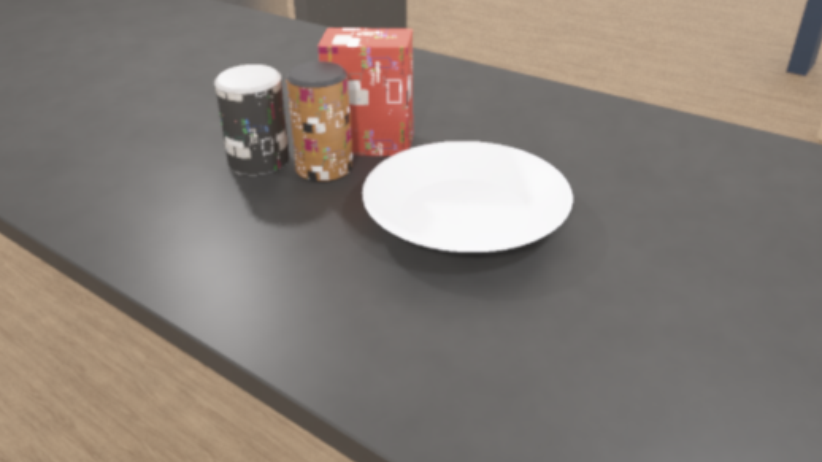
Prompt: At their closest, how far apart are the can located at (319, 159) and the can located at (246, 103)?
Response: 13 millimetres

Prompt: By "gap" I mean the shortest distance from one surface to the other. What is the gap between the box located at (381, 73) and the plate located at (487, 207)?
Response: 31 millimetres

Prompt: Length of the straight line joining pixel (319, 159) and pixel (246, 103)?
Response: 100 millimetres

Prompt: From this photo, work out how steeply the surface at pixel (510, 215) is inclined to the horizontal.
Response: 0 deg

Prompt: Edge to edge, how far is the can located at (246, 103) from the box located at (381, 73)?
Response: 44 millimetres

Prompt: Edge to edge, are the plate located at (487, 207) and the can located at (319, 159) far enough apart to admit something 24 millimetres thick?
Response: Yes

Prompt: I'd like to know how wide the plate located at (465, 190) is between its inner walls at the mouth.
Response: 205 millimetres

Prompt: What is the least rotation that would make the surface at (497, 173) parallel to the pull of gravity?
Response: 59 deg

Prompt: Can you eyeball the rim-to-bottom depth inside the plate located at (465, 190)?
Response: 26 millimetres

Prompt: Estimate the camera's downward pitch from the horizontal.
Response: 35 deg

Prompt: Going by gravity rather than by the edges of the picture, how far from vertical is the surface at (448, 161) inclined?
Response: 56 deg

